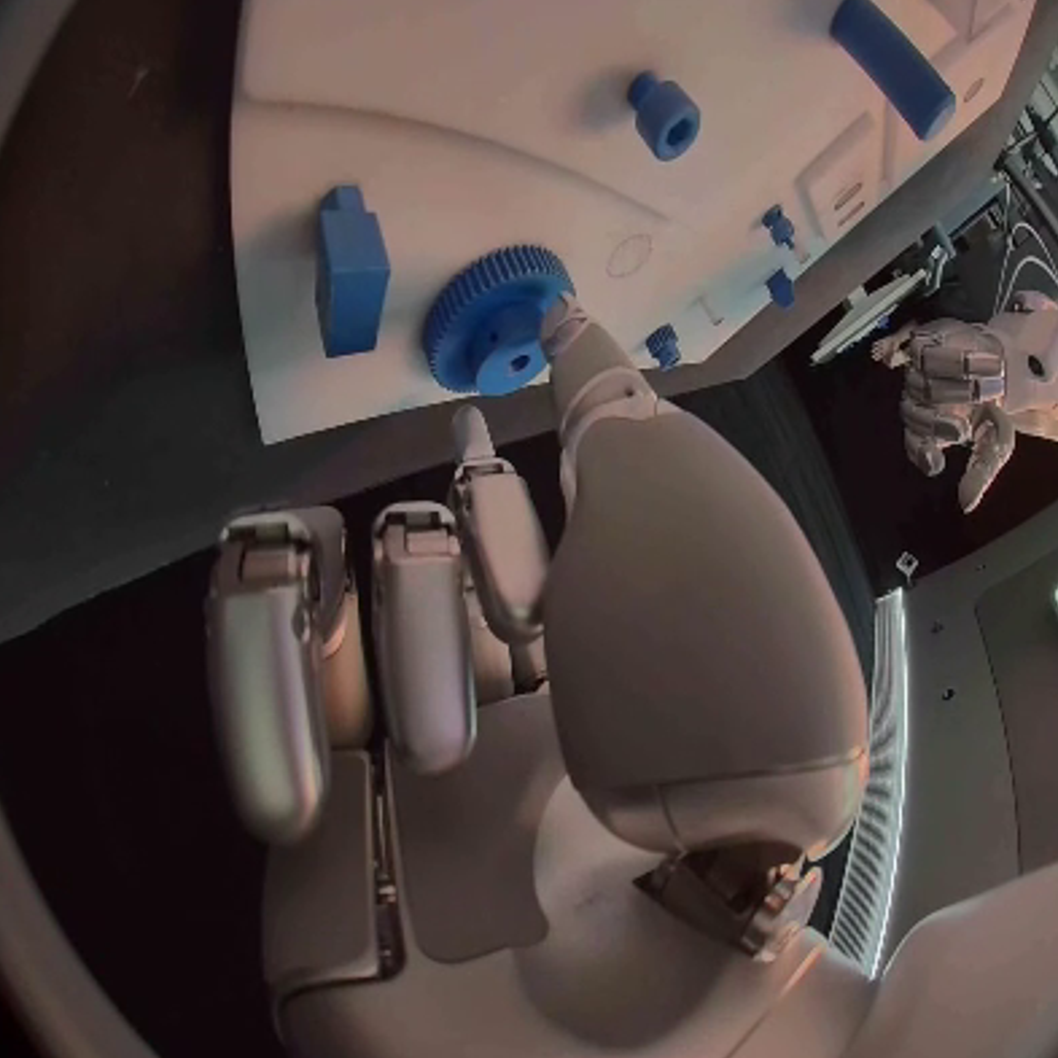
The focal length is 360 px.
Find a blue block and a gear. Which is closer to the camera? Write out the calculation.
Blue block: pixel (348, 273), depth ≈ 5.6 cm
Gear: pixel (494, 319), depth ≈ 11.5 cm
Depths: 5.6 < 11.5
Closer to the camera: blue block
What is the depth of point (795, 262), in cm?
24.8
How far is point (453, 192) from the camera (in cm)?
8.0
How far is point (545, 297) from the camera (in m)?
0.12
